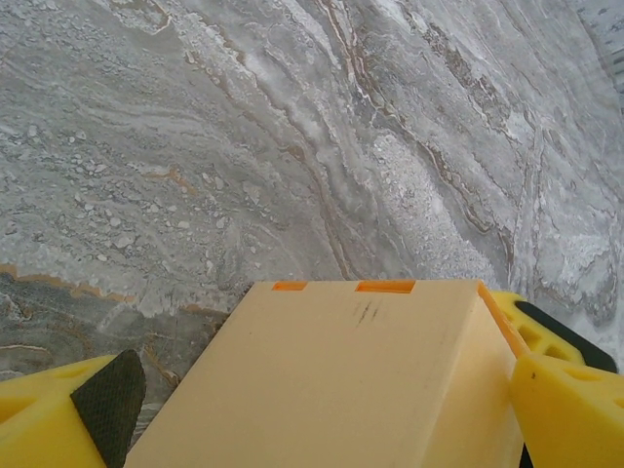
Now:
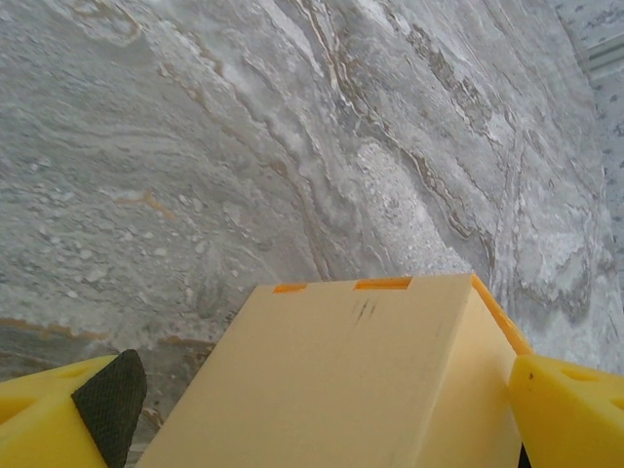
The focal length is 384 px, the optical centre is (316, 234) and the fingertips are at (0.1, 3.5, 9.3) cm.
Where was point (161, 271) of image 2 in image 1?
[183, 243]
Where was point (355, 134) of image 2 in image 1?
[371, 125]
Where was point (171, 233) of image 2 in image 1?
[193, 208]
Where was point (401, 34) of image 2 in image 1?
[418, 32]
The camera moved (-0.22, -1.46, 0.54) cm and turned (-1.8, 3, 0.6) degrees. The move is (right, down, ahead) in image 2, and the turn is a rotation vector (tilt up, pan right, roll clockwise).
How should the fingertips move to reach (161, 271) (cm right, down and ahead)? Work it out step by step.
Same point in image 1: (183, 243)
Lens distortion: small
Without the rotation = (183, 243) rotated by (1.8, -3, -0.6) degrees = (160, 233)
Disparity in y = 233 - 271 = -38 px
Pixels from centre = 233 - 234 = -1 px
Depth = (focal length * move down - pixels from centre * move ahead) / disparity = (384 * (-1.46) - (-1) * 0.54) / (-38) = (-560.64 - (-0.54)) / (-38) = -560.1 / (-38) = 14.7 cm
Right of the camera = (x - centre x) * depth / focal length = (161 - 316) * 14.7 / 384 = -5.9 cm
Down from the camera = (y - centre y) * depth / focal length = (271 - 234) * 14.7 / 384 = 1.4 cm
From the fingertips = (right, down, depth) - fingertips = (-5.9, 1.4, 14.7) - (0.1, 3.5, 9.3) = (-6.0, -2.1, 5.4) cm
Between the fingers? no
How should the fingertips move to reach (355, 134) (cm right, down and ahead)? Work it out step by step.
Same point in image 1: (371, 125)
Lens distortion: small
Without the rotation = (371, 125) rotated by (1.8, -3, -0.6) degrees = (350, 112)
Disparity in y = 112 - 134 = -22 px
Pixels from centre = 112 - 234 = -122 px
Depth = (focal length * move down - pixels from centre * move ahead) / disparity = (384 * (-1.46) - (-122) * 0.54) / (-22) = (-560.64 - (-65.88)) / (-22) = -494.76 / (-22) = 22.5 cm
Right of the camera = (x - centre x) * depth / focal length = (355 - 316) * 22.5 / 384 = 2.3 cm
Down from the camera = (y - centre y) * depth / focal length = (134 - 234) * 22.5 / 384 = -5.9 cm
From the fingertips = (right, down, depth) - fingertips = (2.3, -5.9, 22.5) - (0.1, 3.5, 9.3) = (2.2, -9.4, 13.2) cm
Between the fingers? no
